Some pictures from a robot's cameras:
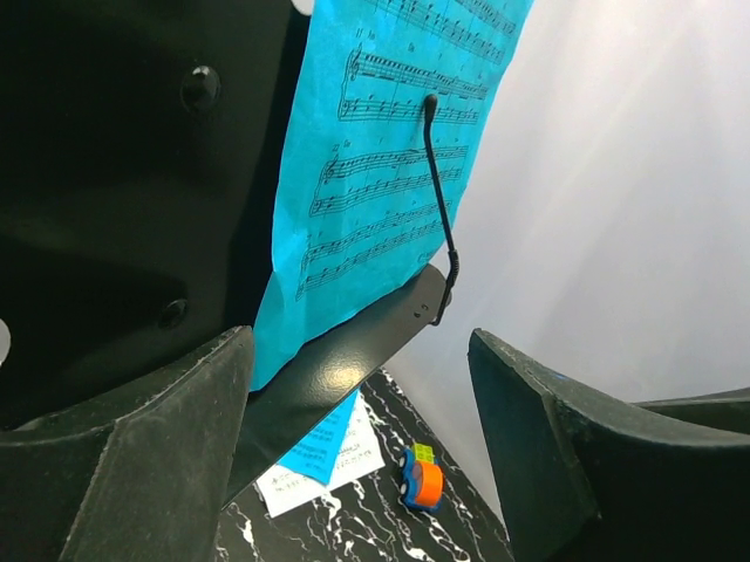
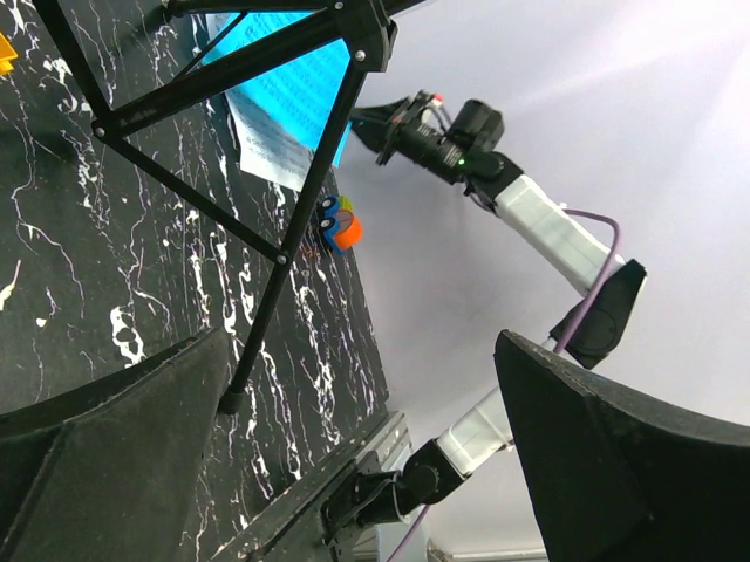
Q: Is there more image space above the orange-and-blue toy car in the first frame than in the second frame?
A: Yes
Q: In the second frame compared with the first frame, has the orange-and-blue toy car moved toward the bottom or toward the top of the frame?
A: Toward the top
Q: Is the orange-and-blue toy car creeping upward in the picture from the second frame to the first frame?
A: No
